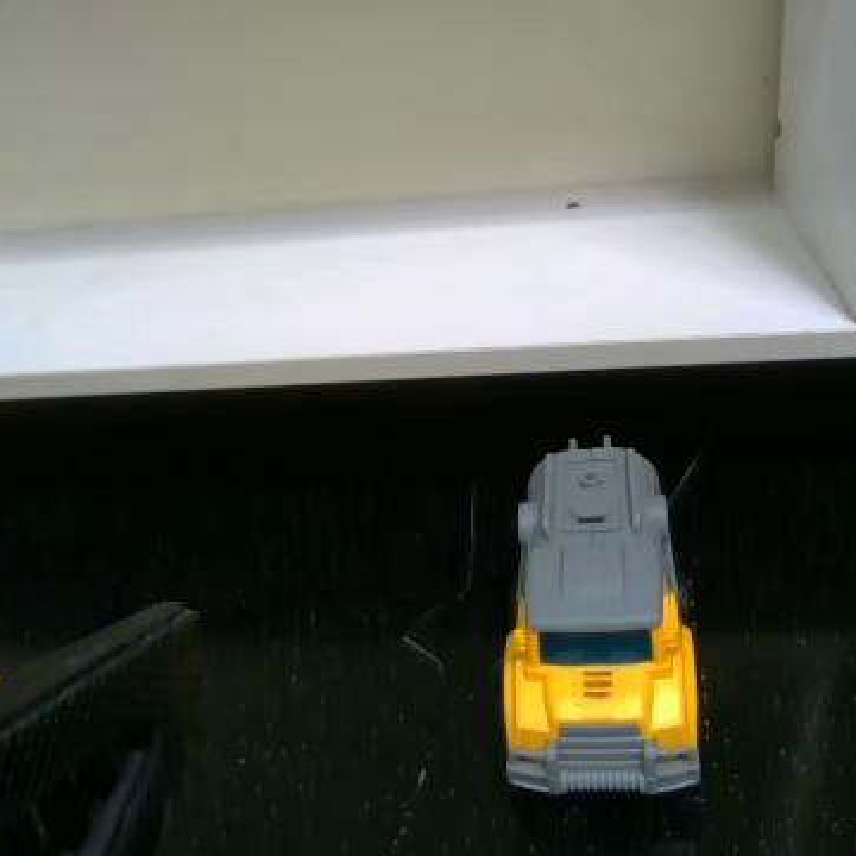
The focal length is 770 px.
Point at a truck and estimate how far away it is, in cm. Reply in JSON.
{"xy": [600, 662], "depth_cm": 21.6}
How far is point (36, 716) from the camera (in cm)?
7.1
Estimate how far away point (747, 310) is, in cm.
30.1
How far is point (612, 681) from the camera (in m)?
0.21
